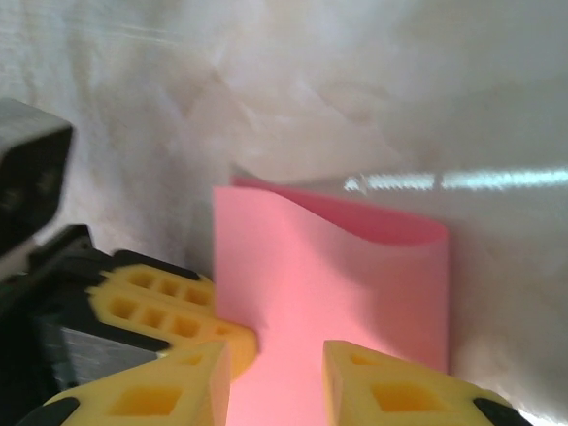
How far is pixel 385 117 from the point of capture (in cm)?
9.7

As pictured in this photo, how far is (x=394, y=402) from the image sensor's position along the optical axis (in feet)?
0.23

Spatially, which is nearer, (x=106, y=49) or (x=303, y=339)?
(x=303, y=339)

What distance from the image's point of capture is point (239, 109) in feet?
0.44

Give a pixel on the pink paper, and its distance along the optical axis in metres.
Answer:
[352, 287], 0.114 metres

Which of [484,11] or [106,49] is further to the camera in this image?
[106,49]

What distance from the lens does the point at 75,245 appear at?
0.16m

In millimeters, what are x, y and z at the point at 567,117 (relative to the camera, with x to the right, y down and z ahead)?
(53, -18, 72)

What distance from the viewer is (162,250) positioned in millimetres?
195

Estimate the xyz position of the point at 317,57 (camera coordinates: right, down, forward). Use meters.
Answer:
(0.010, -0.044, 0.108)

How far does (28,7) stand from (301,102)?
0.910 ft

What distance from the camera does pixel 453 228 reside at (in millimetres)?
91

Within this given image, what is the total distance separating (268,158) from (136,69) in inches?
3.81

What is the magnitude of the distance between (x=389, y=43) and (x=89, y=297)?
124mm

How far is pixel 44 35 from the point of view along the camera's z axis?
0.26 meters

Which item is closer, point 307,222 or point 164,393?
point 164,393

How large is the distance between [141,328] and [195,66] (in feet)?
0.33

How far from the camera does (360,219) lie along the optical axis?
108 millimetres
